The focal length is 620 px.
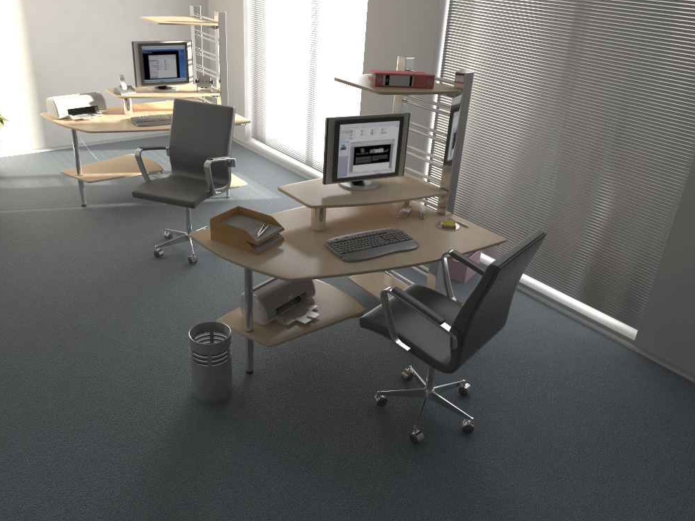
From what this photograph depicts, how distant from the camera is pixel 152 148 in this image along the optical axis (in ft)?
14.6

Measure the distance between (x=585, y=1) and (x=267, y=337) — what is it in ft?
8.84

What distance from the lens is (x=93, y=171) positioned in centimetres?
534

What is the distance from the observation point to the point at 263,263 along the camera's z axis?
9.97ft

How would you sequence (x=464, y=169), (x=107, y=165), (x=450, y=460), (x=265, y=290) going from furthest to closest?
(x=107, y=165), (x=464, y=169), (x=265, y=290), (x=450, y=460)

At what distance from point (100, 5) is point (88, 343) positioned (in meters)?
4.30

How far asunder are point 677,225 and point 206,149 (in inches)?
124

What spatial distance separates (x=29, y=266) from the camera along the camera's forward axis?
437cm

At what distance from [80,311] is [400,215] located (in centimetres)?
208

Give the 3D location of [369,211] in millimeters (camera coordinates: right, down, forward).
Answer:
(130, -288, 3710)

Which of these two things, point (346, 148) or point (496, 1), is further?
point (496, 1)

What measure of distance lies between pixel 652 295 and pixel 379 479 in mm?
2061

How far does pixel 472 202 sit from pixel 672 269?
157 centimetres

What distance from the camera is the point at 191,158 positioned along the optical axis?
4.63m

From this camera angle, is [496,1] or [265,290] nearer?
[265,290]

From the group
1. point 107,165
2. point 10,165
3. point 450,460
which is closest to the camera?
point 450,460

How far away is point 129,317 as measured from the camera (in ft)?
12.7

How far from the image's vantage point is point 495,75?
432 cm

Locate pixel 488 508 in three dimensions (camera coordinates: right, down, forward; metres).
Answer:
(0.61, 1.08, 2.71)

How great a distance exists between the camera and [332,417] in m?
3.16

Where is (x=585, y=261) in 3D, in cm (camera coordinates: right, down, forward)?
(157, 0, 411)

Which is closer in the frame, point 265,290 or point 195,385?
point 195,385

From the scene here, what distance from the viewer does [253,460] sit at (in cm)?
287
